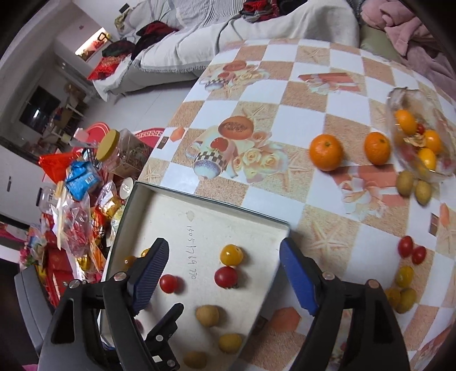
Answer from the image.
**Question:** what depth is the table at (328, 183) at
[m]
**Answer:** Estimated at 0.164 m.

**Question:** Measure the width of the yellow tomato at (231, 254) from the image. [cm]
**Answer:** Approximately 2.3 cm.

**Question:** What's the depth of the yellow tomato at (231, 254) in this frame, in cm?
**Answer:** The yellow tomato at (231, 254) sits about 16.0 cm away.

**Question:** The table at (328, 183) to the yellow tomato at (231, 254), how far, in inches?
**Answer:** Approximately 4.9 in.

